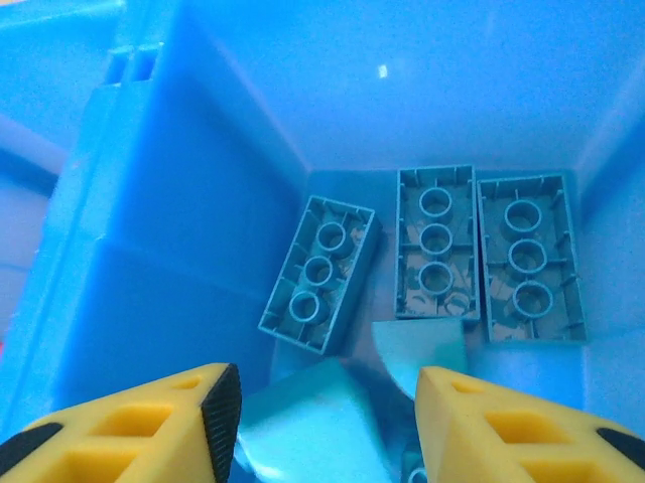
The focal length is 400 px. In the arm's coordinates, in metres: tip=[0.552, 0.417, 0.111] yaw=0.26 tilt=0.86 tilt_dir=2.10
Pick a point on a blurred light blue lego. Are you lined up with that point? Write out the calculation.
Blurred light blue lego: pixel (313, 424)
Going straight down, the gripper lands at: (380, 384)
Gap right in the picture ≈ -0.018 m
Gap up in the picture ≈ -0.014 m
Picture right, in the arm's axes = (cos(yaw), sin(yaw)) = (cos(0.26), sin(0.26)) = (0.966, 0.257)
Picture up, in the arm's axes = (-sin(yaw), cos(yaw)) = (-0.257, 0.966)
Move = gap right · picture right + gap up · picture up = -0.018 · (0.966, 0.257) + (-0.014) · (-0.257, 0.966) = (-0.014, -0.018) m
Goal = tip + move = (0.552, 0.417) + (-0.014, -0.018) = (0.538, 0.399) m
Distance to move = √((-0.014)² + (-0.018)²) = 0.023 m
Lined up (within 0.02 m)? 0.023 ≥ 0.02, so no
